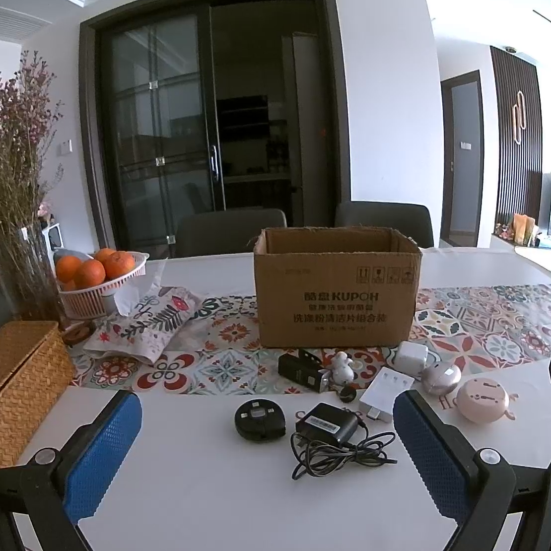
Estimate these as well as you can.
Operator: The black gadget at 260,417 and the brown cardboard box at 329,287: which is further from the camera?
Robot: That would be the brown cardboard box.
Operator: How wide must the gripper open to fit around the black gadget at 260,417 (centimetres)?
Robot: That'd be about 5.4 centimetres.
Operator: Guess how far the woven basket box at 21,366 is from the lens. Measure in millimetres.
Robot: Somewhere near 299 millimetres.
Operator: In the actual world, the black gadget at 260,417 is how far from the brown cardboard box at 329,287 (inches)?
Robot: Around 7.5 inches, point to point.
